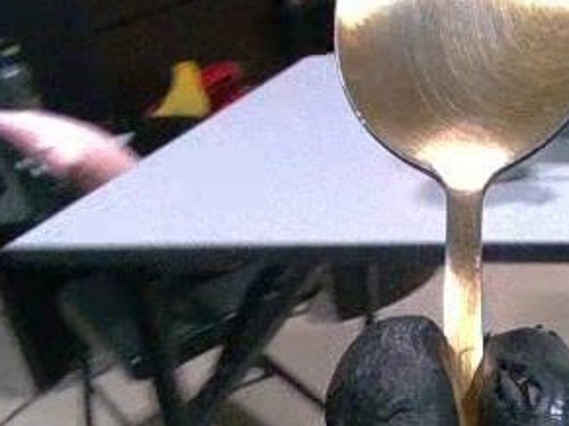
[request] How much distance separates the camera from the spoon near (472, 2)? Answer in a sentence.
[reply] Seen from the camera, the spoon near (472, 2) lies at a depth of 118 millimeters.
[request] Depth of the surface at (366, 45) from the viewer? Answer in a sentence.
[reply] The surface at (366, 45) appears at a camera distance of 121 millimeters.
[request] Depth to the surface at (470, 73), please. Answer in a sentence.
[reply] The depth of the surface at (470, 73) is 117 millimeters.
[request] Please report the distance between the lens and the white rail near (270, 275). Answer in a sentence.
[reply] The camera can't see the white rail from here.
